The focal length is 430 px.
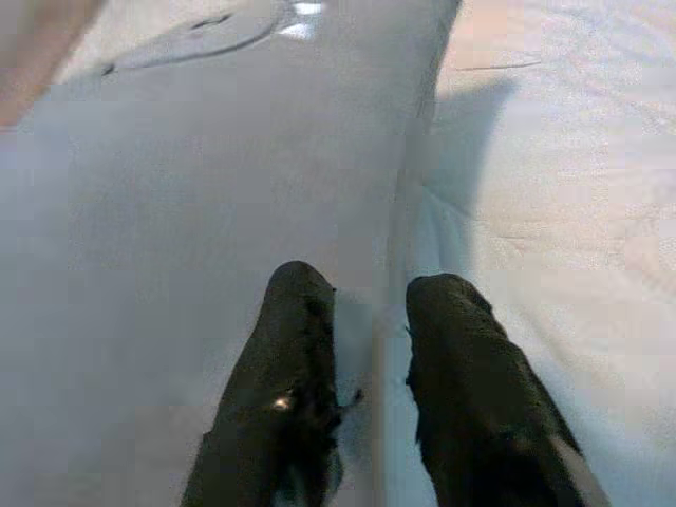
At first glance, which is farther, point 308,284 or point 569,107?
point 569,107

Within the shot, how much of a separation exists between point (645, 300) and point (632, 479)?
0.07 meters

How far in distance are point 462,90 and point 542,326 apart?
0.16 metres

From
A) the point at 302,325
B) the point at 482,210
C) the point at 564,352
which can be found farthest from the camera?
the point at 482,210

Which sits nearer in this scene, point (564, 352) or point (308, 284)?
point (308, 284)

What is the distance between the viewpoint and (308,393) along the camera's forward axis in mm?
62

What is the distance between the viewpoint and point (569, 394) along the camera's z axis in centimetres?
17.2

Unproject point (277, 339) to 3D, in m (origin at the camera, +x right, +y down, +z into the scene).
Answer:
(-0.010, 0.014, 0.069)

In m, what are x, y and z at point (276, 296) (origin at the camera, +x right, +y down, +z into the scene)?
(-0.012, 0.009, 0.083)

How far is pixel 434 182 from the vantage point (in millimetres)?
238

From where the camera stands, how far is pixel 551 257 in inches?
7.94

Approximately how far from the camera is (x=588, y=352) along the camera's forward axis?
17.6cm

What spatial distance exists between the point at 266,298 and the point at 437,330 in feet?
0.11

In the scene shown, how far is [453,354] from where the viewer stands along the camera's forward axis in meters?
0.07

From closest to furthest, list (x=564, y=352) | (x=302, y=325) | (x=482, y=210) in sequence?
(x=302, y=325) → (x=564, y=352) → (x=482, y=210)

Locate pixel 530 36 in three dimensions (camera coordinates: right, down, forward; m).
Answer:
(0.123, -0.137, 0.274)

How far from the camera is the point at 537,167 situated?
22.8 cm

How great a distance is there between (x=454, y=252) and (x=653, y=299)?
0.09 metres

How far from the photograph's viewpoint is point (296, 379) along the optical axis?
0.06m

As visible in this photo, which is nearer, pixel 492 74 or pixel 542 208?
pixel 542 208

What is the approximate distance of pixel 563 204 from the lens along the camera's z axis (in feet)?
0.69

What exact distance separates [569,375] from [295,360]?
0.15m
